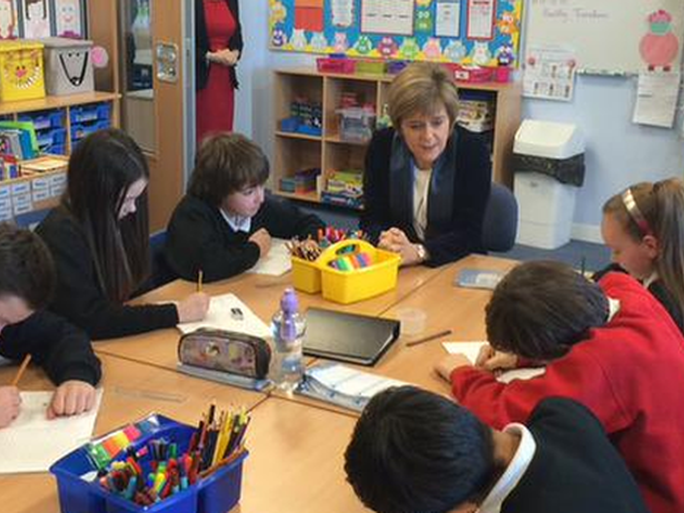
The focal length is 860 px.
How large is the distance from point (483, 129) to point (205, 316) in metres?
3.30

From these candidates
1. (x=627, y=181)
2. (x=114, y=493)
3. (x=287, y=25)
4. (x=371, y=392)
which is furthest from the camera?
(x=287, y=25)

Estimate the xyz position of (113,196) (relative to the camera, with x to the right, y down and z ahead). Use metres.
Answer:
(-0.54, -0.14, 2.03)

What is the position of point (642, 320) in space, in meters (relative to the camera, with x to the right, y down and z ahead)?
(0.54, 0.12, 1.56)

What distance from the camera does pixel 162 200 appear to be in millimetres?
5042

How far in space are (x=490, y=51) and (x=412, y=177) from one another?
2.63 metres

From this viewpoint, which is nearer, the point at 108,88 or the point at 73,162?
the point at 73,162

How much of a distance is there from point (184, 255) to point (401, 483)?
149cm

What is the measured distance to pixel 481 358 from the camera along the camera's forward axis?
1.84 meters

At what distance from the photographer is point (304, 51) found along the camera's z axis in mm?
5826

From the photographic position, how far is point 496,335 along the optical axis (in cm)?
156

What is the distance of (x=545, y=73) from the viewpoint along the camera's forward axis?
4963 mm

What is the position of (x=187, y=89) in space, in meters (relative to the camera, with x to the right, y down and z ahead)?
(-0.85, -0.92, 4.70)

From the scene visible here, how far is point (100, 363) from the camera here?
1774 millimetres

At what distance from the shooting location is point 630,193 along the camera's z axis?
2039mm

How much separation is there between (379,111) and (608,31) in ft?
4.57

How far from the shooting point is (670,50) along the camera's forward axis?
180 inches

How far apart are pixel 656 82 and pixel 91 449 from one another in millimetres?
4144

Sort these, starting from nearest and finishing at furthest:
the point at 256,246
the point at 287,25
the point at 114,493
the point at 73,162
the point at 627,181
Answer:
the point at 114,493 < the point at 73,162 < the point at 256,246 < the point at 627,181 < the point at 287,25

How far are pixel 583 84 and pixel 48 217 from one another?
3628 mm

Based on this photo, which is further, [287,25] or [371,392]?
[287,25]

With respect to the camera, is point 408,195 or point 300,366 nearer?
point 300,366

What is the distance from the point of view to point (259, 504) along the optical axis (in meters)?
1.33
